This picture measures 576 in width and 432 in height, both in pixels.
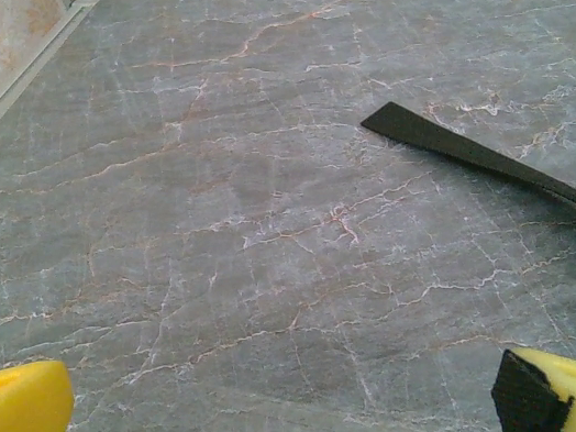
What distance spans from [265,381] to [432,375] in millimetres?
59

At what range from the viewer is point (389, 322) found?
166mm

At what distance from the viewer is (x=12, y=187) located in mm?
232

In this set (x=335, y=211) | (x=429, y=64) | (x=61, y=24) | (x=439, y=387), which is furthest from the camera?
(x=61, y=24)

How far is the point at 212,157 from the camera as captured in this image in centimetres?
23.1

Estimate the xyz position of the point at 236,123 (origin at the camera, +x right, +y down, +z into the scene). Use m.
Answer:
(-0.029, -0.053, 0.245)

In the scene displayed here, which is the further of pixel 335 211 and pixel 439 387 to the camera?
pixel 335 211

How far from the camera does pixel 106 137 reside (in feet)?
0.817

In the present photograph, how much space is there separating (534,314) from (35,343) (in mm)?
197

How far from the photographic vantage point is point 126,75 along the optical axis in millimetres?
287

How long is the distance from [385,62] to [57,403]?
0.249 m

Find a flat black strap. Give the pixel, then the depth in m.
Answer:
[480,152], 0.213 m

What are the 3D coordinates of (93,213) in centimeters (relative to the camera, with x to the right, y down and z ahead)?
(-9.7, -0.1, 21.4)

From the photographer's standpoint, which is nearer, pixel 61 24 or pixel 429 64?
pixel 429 64

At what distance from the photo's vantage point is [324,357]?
0.160 meters

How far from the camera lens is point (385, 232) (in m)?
0.191

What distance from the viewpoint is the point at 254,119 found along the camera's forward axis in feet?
0.807
